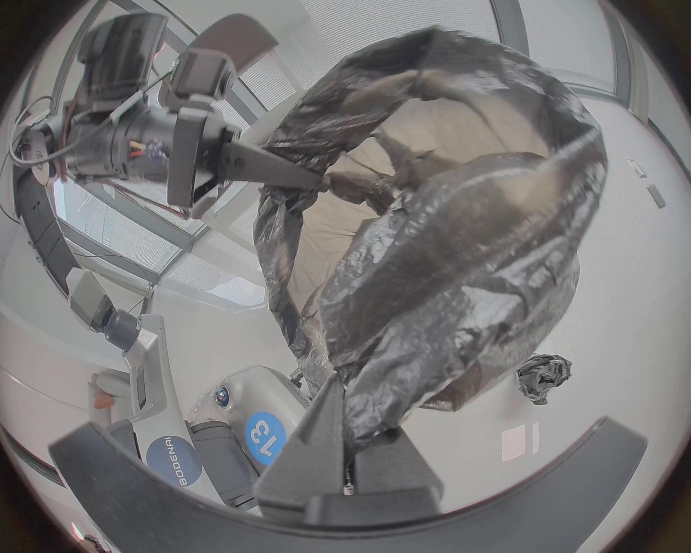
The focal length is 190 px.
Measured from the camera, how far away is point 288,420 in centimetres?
26.6

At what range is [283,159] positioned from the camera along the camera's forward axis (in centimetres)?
11.1

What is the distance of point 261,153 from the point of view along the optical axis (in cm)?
10.4

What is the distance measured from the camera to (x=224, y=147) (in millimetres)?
102

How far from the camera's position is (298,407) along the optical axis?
29.0 centimetres

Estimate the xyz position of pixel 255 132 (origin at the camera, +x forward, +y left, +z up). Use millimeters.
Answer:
(265, 162, 263)

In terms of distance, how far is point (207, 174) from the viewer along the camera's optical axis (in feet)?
0.33

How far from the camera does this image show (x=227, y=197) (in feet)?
1.09

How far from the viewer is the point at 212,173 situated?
0.10 metres

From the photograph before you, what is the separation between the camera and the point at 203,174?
95 mm

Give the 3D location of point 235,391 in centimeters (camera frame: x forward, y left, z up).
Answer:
(31.6, 22.6, -23.4)
